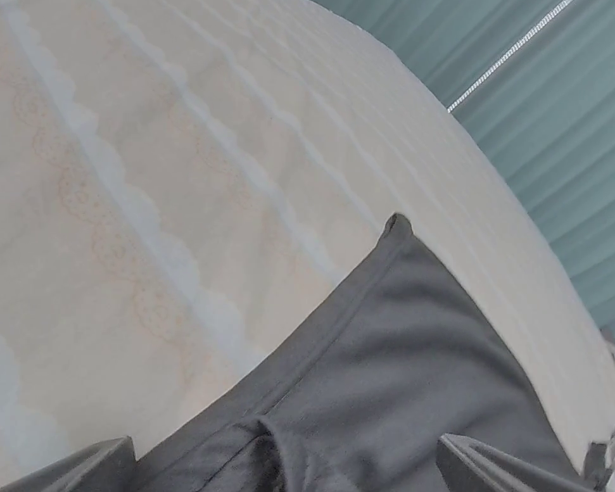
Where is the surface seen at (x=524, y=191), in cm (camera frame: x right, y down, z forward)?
(101.6, -27.3, 140.5)

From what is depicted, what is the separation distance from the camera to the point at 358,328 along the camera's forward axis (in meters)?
0.160

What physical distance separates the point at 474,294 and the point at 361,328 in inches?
7.79

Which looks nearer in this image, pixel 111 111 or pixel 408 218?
pixel 111 111

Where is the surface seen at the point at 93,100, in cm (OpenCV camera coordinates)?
(-10.9, -7.8, 14.4)

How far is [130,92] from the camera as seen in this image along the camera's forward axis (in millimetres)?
165

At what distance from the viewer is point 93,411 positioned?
0.258ft

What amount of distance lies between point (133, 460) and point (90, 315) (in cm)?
4.9

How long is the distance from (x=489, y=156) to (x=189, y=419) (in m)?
1.691

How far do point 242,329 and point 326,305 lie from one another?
47 millimetres

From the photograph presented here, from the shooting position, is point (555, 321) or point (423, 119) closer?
point (555, 321)

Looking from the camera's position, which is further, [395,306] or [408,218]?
[408,218]

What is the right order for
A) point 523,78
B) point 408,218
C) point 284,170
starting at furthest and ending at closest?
1. point 523,78
2. point 408,218
3. point 284,170

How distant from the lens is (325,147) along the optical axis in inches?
10.55

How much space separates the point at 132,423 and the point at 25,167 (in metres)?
0.107

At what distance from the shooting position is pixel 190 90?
20.0cm

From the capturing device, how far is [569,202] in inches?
51.44

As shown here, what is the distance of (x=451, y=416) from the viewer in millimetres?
166

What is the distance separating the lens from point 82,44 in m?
0.163

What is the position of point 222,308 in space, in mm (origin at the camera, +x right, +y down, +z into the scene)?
(-34, 25, 129)

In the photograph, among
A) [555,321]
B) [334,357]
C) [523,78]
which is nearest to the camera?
[334,357]

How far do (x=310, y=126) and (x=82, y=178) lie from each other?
7.74 inches

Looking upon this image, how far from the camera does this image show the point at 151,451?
0.082m
